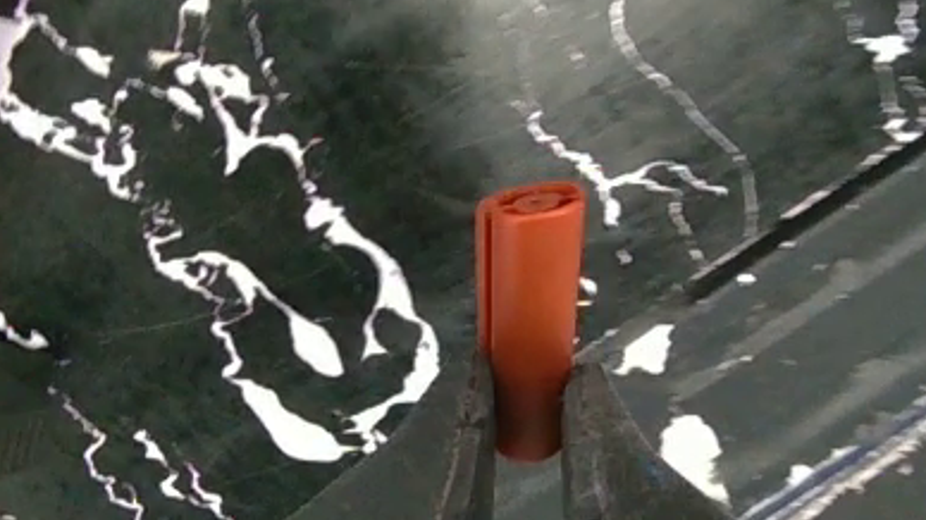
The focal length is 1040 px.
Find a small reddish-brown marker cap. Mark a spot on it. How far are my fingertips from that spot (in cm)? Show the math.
Where the fingertips would meet: pixel (525, 381), depth ≈ 14.9 cm
Small reddish-brown marker cap: pixel (528, 218), depth ≈ 12.3 cm
Forward = object depth - fingertip depth = 12.3 - 14.9 = -2.6 cm
Right of the fingertips ≈ 0.1 cm
Down from the fingertips ≈ -2.2 cm
Straight-line distance = sqrt(forward^2 + right^2 + down^2) = sqrt((-2.6)^2 + 0.1^2 + (-2.2)^2) = 3.4 cm
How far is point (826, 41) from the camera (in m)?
0.186
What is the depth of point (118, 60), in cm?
15.9
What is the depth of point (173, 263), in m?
0.177
